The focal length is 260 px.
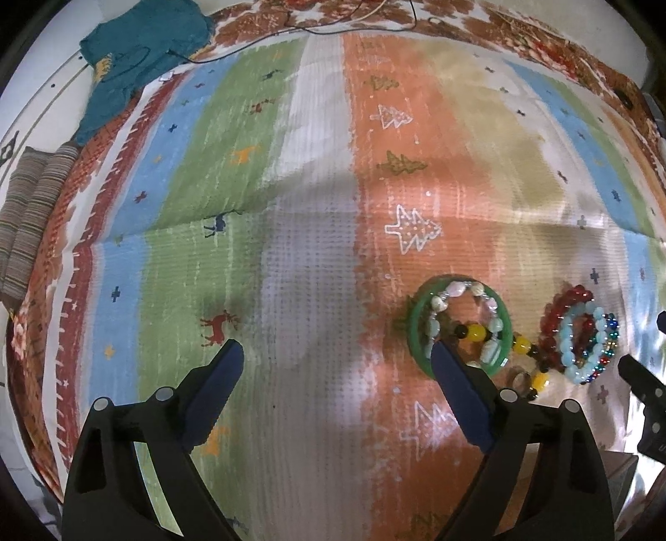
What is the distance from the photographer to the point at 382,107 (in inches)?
8.76

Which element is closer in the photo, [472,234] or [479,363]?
[479,363]

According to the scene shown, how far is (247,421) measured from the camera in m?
0.14

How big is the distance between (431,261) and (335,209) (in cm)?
7.9

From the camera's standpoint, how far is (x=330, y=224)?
7.02 inches

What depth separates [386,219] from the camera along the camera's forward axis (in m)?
0.18

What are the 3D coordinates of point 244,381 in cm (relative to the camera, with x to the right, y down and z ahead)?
(-6.0, 6.9, 14.7)

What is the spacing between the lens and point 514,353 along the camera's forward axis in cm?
14.5

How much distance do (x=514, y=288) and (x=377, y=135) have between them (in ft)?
0.58

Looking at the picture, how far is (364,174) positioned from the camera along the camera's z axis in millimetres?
194

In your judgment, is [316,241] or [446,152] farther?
[446,152]

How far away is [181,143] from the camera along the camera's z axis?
0.764 ft

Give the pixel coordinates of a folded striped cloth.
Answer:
(29, 220)

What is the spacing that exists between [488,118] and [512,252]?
174 mm

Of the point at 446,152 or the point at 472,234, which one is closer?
the point at 472,234

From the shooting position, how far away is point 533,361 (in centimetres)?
14.1

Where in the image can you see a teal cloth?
(137, 54)

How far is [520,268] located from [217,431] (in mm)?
252

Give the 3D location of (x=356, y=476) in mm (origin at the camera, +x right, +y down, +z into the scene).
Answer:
(12, 123, 120)
